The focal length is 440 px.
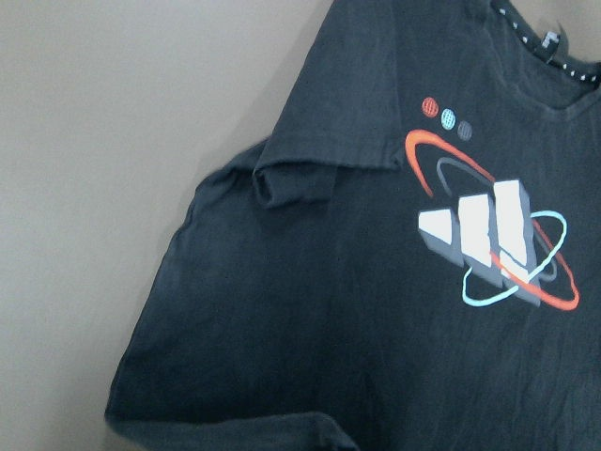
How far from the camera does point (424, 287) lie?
330 millimetres

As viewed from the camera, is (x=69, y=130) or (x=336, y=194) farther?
(x=336, y=194)

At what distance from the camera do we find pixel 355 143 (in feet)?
1.046

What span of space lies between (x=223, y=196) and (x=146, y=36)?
0.120m

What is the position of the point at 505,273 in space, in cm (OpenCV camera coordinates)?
(17.4, 3.9, 37.2)

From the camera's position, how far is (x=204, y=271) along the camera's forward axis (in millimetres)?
273

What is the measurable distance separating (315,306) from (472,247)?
15.0 cm

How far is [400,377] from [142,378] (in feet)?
0.566

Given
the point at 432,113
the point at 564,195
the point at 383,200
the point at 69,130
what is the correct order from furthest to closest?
the point at 564,195
the point at 432,113
the point at 383,200
the point at 69,130

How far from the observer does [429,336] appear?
12.72 inches

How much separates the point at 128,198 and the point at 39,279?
0.067 m

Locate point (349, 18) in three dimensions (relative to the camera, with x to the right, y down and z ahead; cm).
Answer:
(3.8, -16.4, 34.1)

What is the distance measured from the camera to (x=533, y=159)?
0.412m

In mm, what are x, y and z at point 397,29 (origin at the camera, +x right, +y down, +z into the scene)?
(81, -166, 366)

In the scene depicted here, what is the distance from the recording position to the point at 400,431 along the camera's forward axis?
30.2 cm

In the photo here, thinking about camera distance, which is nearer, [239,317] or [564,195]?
[239,317]

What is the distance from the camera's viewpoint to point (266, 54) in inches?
13.03

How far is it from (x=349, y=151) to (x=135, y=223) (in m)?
0.153

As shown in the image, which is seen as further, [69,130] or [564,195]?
[564,195]

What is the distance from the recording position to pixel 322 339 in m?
0.296

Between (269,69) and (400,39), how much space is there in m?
0.119

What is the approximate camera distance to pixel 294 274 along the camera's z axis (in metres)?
0.296

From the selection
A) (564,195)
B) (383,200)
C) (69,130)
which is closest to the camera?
(69,130)
